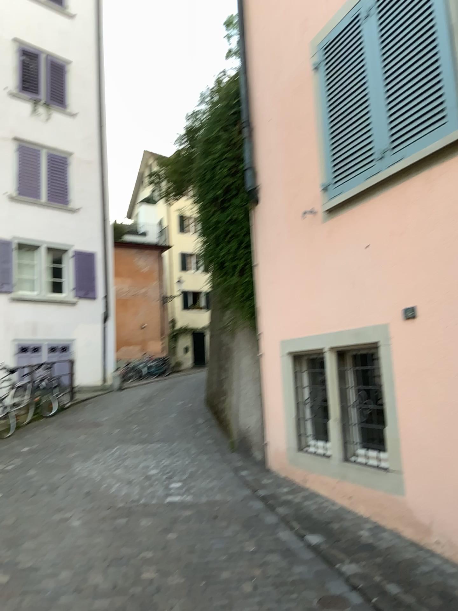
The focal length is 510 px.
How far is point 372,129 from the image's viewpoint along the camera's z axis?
12.5 feet

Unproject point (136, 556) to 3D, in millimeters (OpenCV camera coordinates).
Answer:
(-624, 1676, 3383)

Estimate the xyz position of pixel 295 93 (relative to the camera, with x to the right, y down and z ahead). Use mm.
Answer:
(630, -2014, 4871)

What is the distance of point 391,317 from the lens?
3.63m

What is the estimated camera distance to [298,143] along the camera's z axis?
190 inches

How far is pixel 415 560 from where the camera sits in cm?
315

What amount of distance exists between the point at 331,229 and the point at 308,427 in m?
1.90

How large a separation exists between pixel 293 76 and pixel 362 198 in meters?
1.70

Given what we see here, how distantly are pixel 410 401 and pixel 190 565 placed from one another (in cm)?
180

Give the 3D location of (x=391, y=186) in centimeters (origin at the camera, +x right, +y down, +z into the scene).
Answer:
(117, -85, 368)

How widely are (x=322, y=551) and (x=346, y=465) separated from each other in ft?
2.92

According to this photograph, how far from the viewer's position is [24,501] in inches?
176

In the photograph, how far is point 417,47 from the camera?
11.2 ft

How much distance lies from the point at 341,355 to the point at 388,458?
94 centimetres

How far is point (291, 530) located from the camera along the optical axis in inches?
149

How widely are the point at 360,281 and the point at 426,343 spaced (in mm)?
850

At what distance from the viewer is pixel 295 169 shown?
192 inches

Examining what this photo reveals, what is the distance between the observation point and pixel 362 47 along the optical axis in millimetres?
3926
